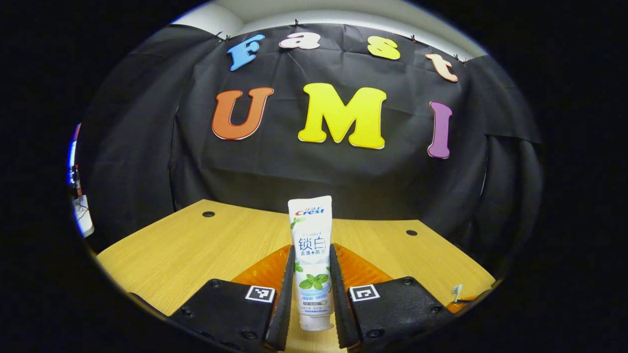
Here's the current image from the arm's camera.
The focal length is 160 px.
### Where along the depth axis is the wooden desktop at (195, 252), counting from the camera (cm)?
26.4 centimetres.

### depth from camera for the white toothpaste tube at (312, 257)
[cm]
12.1 centimetres.

### Find the distance between pixel (379, 68) and the camera. [cm]
51.4 centimetres.

### how far is the wooden desktop at (195, 252) from the white toothpaste tube at (312, 257) in real life
[cm]
34.7 centimetres.

### Tell me how far it is between pixel (196, 275) and pixel (381, 192). [cm]
67.3 centimetres.

